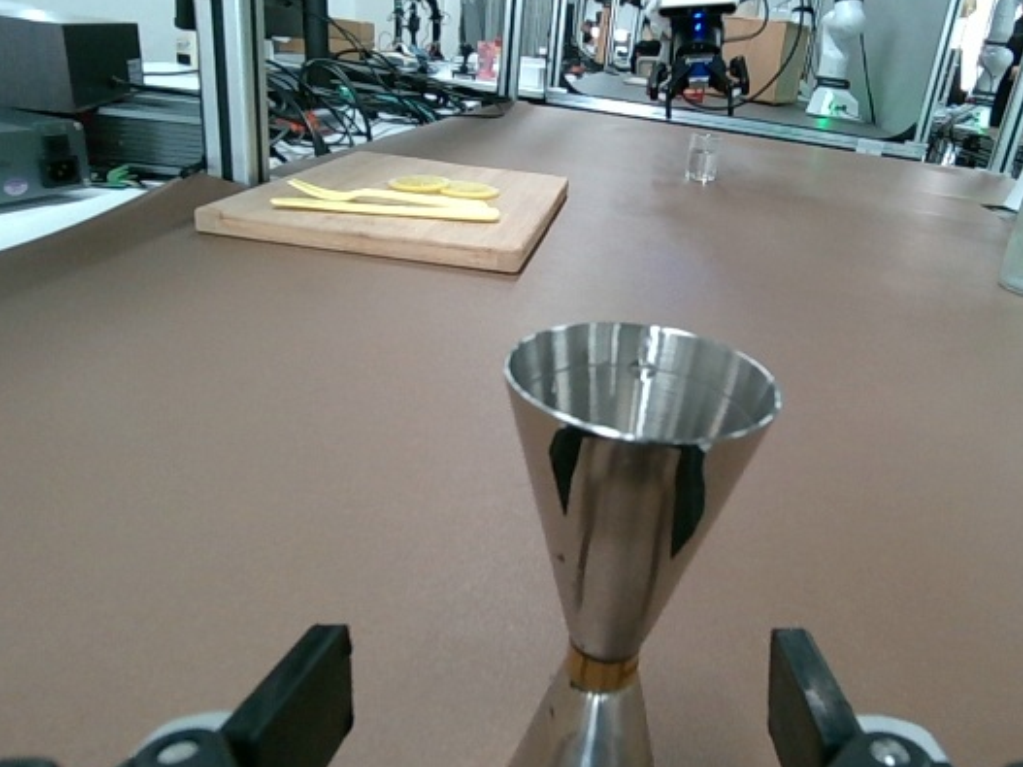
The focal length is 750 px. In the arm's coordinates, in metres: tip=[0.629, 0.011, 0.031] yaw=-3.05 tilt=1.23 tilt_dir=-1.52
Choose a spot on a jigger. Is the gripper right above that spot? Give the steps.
Jigger: pixel (635, 527)
Spot straight below the gripper: (563, 644)
Error right in the picture ~ 0.009 m
Error up in the picture ~ -0.026 m (measured in the arm's xy plane; from this camera angle, the point appears above the landing spot)
Picture right, in the arm's axes = (cos(yaw), sin(yaw)) = (cos(-3.05), sin(-3.05)) = (-0.996, -0.091)
Picture up, in the arm's axes = (-sin(yaw), cos(yaw)) = (0.091, -0.996)
Move = error right * picture right + error up * picture up = 0.009 * (-0.996, -0.091) + (-0.026) * (0.091, -0.996) = (-0.011, 0.025) m
New position = tip + move = (0.629, 0.011) + (-0.011, 0.025) = (0.618, 0.036) m
Length of the move = sqrt((-0.011)**2 + 0.025**2) = 0.027 m
Lined up (within 0.02 m)? 0.027 >= 0.02, so no
